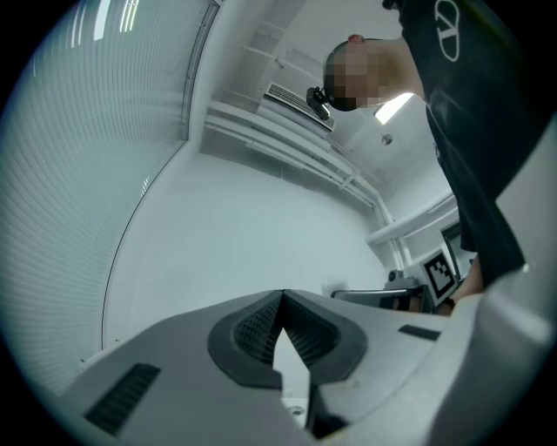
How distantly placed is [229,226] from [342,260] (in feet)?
4.450

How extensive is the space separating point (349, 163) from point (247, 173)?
5.417ft

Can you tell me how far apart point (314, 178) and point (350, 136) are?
100.4cm

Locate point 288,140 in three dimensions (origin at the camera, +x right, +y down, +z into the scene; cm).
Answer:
(12.6, -107.9, 155.2)

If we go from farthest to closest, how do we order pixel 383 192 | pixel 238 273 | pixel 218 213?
pixel 383 192
pixel 218 213
pixel 238 273

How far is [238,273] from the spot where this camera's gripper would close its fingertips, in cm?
93.1

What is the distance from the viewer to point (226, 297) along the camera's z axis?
2.617 ft

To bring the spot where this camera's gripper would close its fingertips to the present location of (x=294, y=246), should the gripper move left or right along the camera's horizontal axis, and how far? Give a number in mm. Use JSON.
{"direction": "right", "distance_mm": 149}

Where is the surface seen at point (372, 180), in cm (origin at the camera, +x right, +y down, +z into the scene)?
(195.4, -88.7, 234.9)

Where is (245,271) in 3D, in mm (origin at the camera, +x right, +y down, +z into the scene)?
(-253, 372, 957)

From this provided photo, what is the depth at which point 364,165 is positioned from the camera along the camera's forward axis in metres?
2.237

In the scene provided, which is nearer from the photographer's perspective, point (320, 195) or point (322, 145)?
point (322, 145)

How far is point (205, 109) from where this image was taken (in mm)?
1059

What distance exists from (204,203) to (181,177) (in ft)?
1.333

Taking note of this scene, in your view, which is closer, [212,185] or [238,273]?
[238,273]

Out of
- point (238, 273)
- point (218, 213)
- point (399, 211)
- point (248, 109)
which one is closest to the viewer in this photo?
point (238, 273)

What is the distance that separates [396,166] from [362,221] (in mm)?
1448

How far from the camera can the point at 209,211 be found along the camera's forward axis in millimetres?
1074

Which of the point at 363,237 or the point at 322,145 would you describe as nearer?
the point at 322,145

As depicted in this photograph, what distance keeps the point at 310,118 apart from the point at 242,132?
851 millimetres

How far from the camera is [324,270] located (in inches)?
51.07

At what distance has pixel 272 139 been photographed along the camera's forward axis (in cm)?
148.9

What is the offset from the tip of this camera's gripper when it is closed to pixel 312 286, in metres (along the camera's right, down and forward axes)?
(0.301, 0.537, 1.026)

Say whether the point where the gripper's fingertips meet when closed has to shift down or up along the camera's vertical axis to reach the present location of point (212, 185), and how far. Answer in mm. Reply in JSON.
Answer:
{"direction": "up", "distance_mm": 441}

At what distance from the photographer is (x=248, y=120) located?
127.5 cm

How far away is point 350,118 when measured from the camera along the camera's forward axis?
1654 millimetres

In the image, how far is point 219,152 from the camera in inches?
61.27
